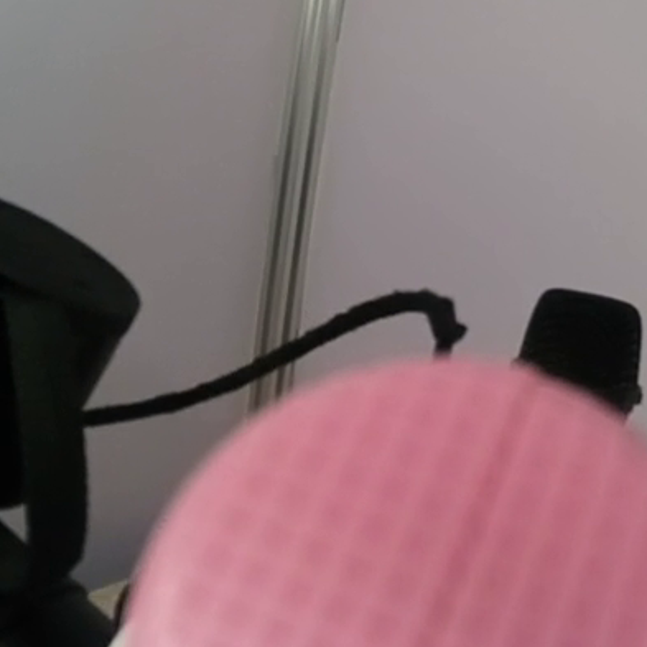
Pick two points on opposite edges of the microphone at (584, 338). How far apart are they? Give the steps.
Physical span ~ 4.2 cm
Endpoints: (534, 313), (637, 364)
Span in pixels = sqrt((637 - 534)**2 + (364 - 313)**2) = 115 px
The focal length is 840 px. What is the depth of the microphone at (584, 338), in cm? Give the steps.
Depth = focal length * physical span / span in pixels = 840 * 4.2 / 115 = 30.7 cm
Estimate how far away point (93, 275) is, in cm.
20.1
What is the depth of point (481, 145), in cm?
69.5
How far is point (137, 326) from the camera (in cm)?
72.4
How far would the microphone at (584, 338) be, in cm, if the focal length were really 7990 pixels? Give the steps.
Depth = focal length * physical span / span in pixels = 7990 * 4.2 / 115 = 291.8 cm
